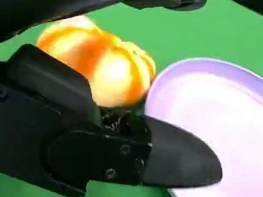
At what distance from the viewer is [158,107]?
27.6 centimetres

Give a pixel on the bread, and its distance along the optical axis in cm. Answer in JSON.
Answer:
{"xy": [101, 61], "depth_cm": 23.4}

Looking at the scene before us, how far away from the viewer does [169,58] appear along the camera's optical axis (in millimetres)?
344

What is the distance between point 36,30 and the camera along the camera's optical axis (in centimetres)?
29.7

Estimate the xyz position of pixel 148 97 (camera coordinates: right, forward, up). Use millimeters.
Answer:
(14, 257, 1)

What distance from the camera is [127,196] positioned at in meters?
0.224

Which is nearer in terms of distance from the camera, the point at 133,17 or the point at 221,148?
the point at 221,148

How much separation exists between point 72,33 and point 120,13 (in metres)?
0.143

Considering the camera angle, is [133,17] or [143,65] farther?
[133,17]

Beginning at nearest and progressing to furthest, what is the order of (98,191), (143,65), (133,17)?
1. (98,191)
2. (143,65)
3. (133,17)

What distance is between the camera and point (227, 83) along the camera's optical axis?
0.329m

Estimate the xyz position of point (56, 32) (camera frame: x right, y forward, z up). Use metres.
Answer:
(-0.061, 0.246, 0.055)

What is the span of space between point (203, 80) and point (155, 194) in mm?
142

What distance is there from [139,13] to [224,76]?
0.139 metres

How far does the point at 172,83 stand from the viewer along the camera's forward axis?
30.2 cm

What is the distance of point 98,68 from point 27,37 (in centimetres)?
9.9

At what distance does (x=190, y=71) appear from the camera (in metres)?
0.317

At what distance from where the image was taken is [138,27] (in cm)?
36.4
